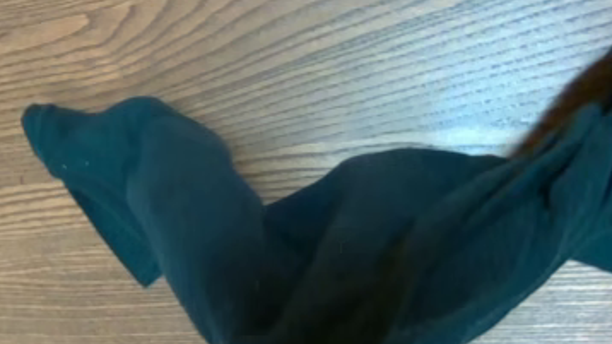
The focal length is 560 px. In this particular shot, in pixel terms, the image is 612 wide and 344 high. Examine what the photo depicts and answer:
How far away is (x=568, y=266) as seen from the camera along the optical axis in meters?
0.35

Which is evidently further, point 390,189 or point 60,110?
point 60,110

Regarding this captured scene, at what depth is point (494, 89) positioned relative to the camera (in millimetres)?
361

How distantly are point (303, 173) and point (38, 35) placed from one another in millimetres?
234

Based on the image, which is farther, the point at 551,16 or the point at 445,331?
the point at 551,16

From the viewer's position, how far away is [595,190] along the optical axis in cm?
32.5

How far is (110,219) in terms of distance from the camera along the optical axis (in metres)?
0.39

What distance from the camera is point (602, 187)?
12.85 inches

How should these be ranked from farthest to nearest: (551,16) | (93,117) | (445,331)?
(93,117) → (551,16) → (445,331)

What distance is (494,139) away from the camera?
0.36 meters

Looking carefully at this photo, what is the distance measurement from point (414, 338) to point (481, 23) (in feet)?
0.66

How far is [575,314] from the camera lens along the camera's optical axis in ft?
1.14

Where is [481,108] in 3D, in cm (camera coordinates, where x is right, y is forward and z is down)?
(10.9, 36.2, -3.9)

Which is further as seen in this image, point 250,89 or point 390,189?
point 250,89

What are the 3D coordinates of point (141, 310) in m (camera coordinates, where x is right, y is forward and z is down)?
(-0.122, 0.395, 0.102)

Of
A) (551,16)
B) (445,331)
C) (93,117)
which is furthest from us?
(93,117)

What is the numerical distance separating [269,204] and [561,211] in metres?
0.18

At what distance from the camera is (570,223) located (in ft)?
1.07

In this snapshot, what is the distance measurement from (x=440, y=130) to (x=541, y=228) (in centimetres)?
8.5

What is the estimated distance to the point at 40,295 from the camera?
410 mm

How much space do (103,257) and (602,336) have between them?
338mm

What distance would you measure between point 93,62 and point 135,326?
0.20 m

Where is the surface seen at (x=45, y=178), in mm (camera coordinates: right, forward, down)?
(-201, 413, 5)
